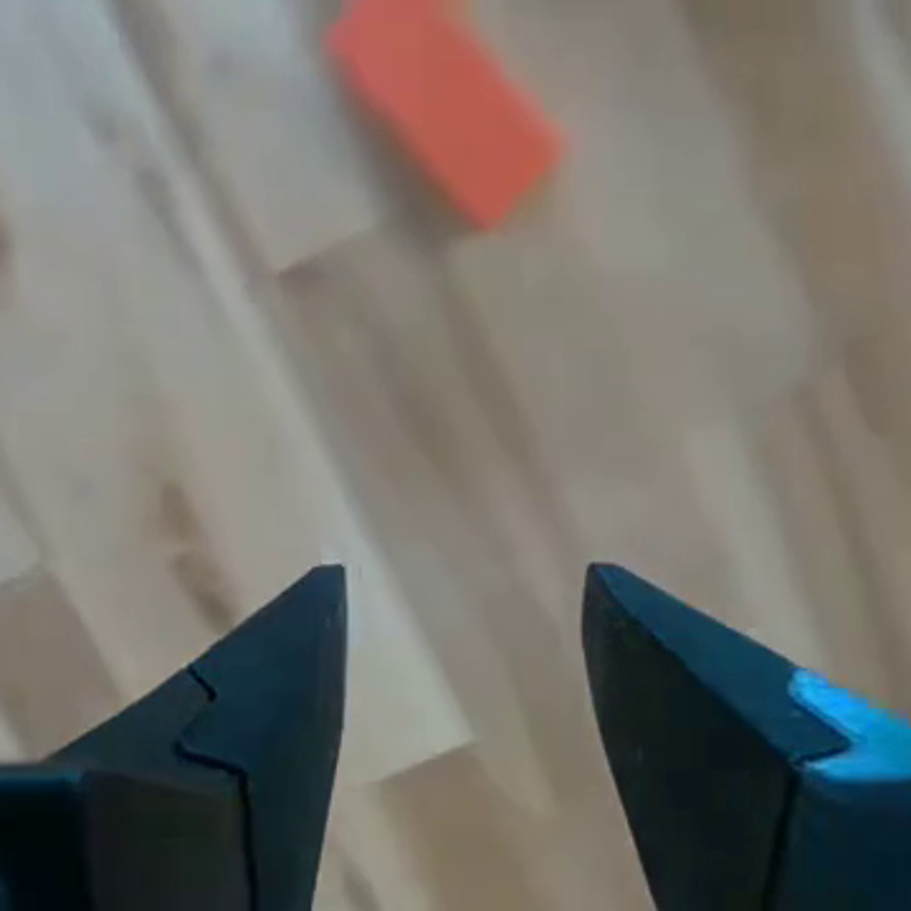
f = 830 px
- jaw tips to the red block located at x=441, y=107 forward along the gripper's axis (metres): 0.124
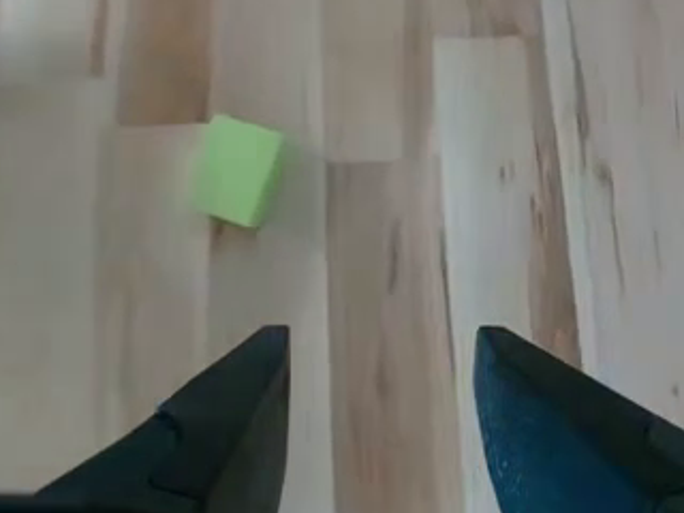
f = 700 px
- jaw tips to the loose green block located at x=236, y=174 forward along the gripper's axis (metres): 0.146
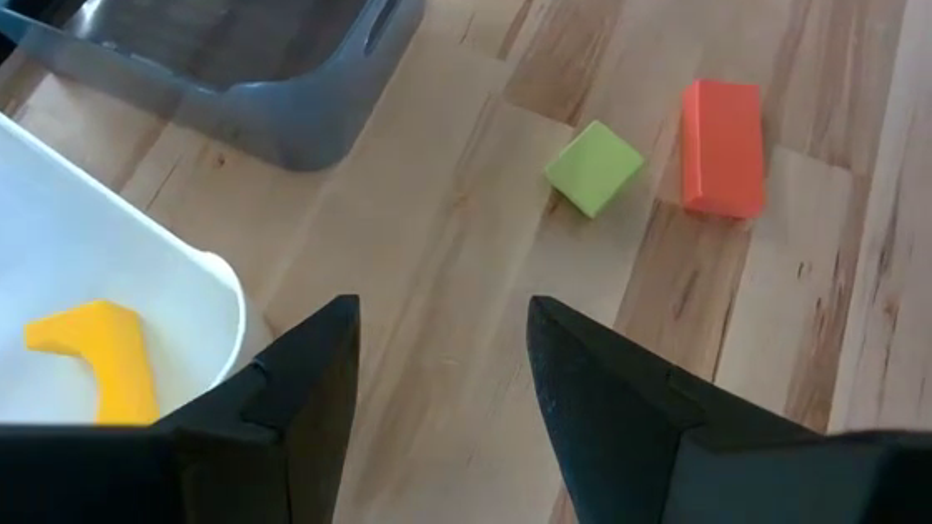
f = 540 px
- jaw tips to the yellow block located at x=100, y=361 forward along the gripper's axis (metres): 0.079
